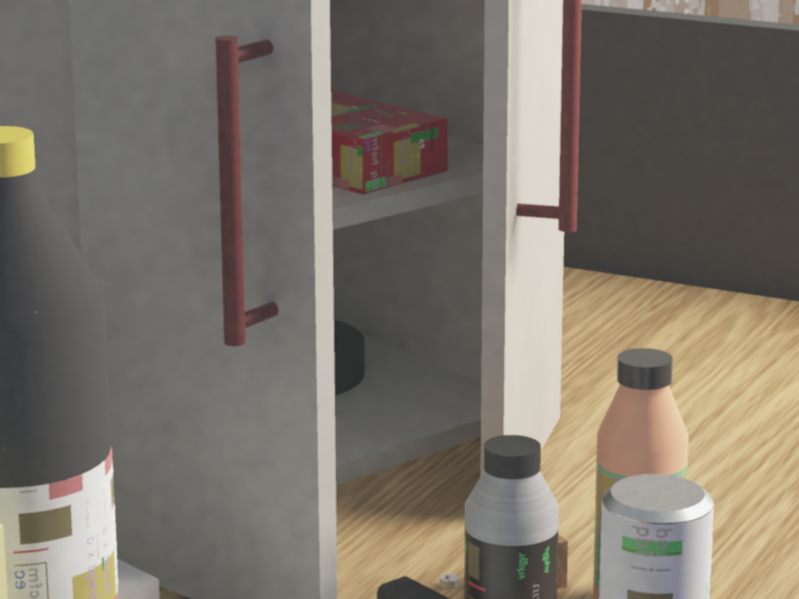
Comparing pixel <465, 359> with the nut at <449, 581>, the object at greater depth is pixel <465, 359>.
The z-distance from the camera to pixel <518, 515> is 124 cm.
Straight-line distance, the bottle at <511, 525> to the nut at <449, 581>: 12 cm.
The range from the camera to the bottle at <511, 525> is 123 cm.
Straight-line distance, pixel <774, 101> to pixel <733, 254>: 13 cm.
The estimated depth of pixel <774, 101> from the camera is 178 cm.
From where the picture was taken, pixel <733, 254> is about 183 cm away.
Pixel <569, 314> sits 179 cm from the camera.
